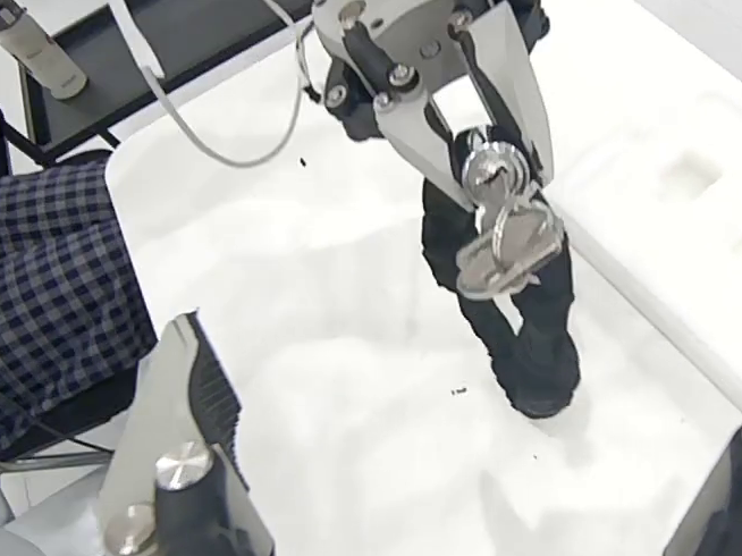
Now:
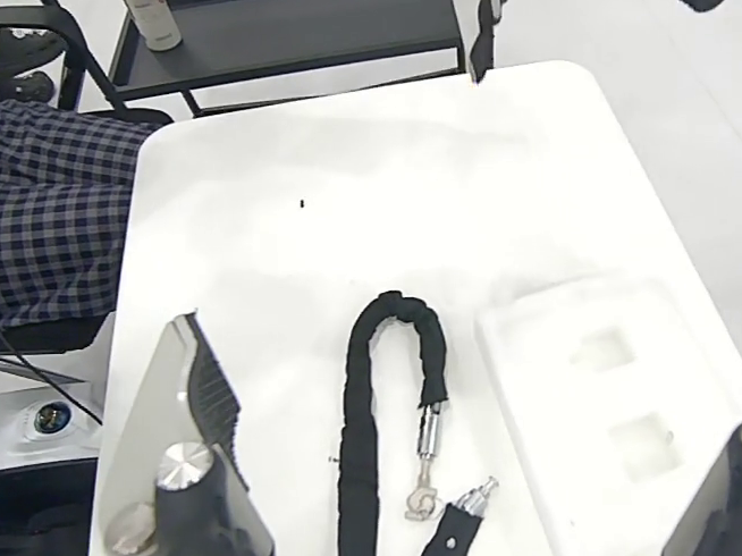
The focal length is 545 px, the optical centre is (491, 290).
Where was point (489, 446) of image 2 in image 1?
[610, 317]
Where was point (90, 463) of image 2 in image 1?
hidden
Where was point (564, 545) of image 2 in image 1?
[733, 377]
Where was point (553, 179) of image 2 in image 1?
[550, 45]
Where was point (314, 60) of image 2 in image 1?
[235, 45]
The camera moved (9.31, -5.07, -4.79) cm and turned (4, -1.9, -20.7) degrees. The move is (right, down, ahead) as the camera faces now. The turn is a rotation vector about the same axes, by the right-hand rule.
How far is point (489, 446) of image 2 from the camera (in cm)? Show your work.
Same point in image 1: (610, 317)
Lens distortion: small
Without the rotation = (610, 317) rotated by (-4, 1.9, 20.7) degrees = (605, 399)
Shift in x = 605 - 489 = 116 px
Pixels from centre = 605 - 491 = 114 px
Depth = (focal length * move right - pixels from centre * move ahead) / shift = (545 * 9.31 - 114 * (-4.79)) / 116 = (5073.95 - (-546.06)) / 116 = 5620.01 / 116 = 48.4 cm
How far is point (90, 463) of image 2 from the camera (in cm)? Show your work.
Same point in image 1: hidden, so can't triangulate
Depth ~ 71.8 cm
